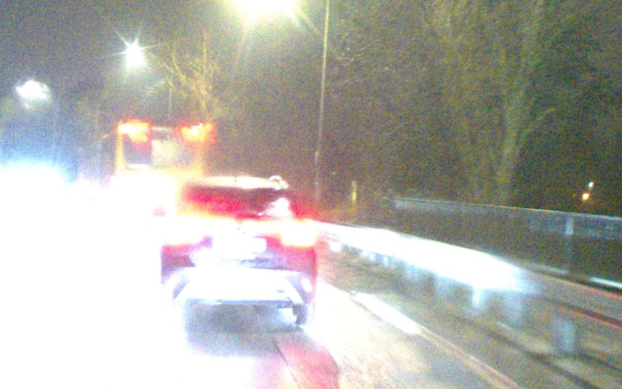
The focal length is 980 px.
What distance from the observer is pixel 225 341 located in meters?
9.28

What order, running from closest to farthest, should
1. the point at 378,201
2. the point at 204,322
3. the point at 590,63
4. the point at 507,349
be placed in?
the point at 507,349, the point at 204,322, the point at 378,201, the point at 590,63

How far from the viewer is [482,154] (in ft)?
67.7

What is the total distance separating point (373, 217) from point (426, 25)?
990 cm

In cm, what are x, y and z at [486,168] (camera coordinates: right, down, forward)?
(371, -53, 2095)

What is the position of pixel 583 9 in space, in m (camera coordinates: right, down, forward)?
(5.41, -3.50, 19.62)

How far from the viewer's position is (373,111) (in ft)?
98.5

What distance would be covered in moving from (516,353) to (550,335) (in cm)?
102

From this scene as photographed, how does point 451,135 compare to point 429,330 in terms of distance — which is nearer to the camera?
point 429,330

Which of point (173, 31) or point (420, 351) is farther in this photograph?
point (173, 31)

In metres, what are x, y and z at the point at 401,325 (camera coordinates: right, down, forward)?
(0.94, 1.31, 10.34)

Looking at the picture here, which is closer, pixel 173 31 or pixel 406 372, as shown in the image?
pixel 406 372

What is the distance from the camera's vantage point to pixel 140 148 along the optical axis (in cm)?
2671

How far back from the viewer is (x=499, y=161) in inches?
812

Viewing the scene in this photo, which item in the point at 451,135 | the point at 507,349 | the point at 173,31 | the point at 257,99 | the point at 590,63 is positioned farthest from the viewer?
the point at 257,99

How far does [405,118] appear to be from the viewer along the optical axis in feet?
99.2

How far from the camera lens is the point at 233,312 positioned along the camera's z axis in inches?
374

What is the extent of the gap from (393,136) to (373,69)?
7.77 ft

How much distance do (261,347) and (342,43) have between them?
60.0 ft

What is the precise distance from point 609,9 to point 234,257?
12522mm

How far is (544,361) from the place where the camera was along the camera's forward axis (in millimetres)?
8046

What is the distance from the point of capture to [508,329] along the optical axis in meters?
9.74

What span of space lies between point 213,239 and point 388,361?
2.19 metres
